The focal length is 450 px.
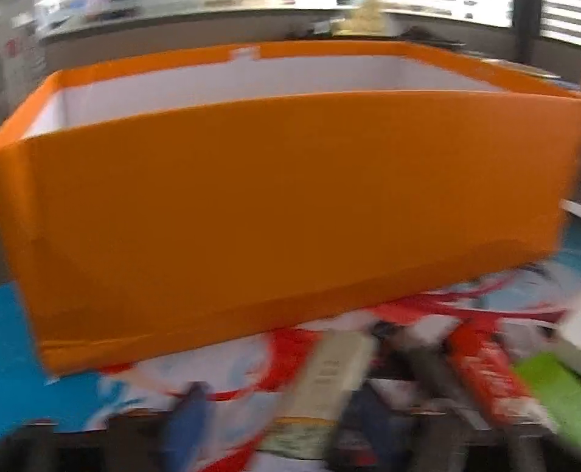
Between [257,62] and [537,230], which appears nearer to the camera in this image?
[537,230]

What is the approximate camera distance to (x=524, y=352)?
0.186 meters

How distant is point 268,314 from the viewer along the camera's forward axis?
19.4cm

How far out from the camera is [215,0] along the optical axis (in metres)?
0.445

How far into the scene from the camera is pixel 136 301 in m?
0.167

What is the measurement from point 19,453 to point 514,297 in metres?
0.231

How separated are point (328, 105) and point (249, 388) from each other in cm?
11.2

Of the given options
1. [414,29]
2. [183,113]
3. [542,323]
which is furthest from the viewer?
[414,29]

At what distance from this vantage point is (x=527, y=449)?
0.238ft

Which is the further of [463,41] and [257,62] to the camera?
[463,41]

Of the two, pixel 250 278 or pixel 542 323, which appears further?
pixel 542 323

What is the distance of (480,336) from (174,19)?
1.395 ft

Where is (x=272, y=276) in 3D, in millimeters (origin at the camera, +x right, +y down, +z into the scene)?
(-7, 16, 184)

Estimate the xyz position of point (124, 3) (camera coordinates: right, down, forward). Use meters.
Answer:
(-0.170, -0.247, 0.407)

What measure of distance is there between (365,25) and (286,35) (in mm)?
99

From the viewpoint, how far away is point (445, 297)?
0.221 metres

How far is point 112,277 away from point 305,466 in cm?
9.6

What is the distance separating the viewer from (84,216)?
14.6 cm

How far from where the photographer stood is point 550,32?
57.5 centimetres

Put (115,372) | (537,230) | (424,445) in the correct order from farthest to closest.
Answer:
(537,230), (115,372), (424,445)

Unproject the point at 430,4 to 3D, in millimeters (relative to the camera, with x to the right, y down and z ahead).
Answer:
(190, -322, 547)

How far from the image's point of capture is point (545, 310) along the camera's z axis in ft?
0.695

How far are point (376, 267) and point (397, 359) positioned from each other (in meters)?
0.042
